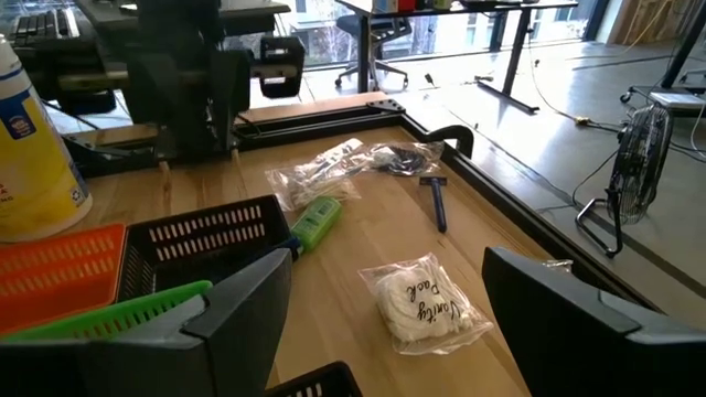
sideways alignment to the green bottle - Left: 5.9 centimetres
